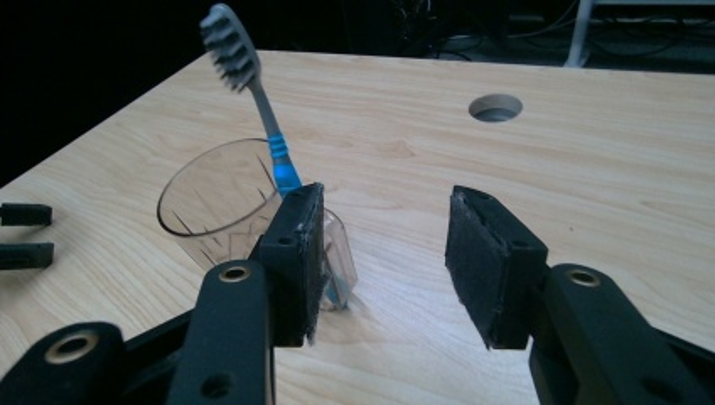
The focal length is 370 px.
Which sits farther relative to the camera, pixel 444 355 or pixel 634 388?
pixel 444 355

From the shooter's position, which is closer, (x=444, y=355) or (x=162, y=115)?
(x=444, y=355)

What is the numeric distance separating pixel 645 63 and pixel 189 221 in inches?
67.93

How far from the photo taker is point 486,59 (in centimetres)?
162.5

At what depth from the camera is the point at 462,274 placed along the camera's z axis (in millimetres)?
96

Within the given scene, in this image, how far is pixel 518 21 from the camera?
1.695 metres

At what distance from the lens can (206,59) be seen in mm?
653

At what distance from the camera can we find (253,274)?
0.230ft

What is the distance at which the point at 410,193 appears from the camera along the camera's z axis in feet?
1.002

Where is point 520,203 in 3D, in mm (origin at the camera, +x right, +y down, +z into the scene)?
(122, 1, 273)

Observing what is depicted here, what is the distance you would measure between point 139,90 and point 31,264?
0.459m

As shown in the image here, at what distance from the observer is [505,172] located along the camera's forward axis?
0.974ft

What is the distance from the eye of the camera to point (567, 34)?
1.621 meters

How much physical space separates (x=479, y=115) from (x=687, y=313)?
0.799 feet

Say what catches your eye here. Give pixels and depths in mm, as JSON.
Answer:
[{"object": "mug", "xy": [215, 208], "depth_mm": 247}]

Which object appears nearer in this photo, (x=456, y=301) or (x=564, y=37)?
(x=456, y=301)

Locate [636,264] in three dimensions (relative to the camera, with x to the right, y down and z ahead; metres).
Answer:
(0.170, 0.038, 0.220)

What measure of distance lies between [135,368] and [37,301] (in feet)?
1.183
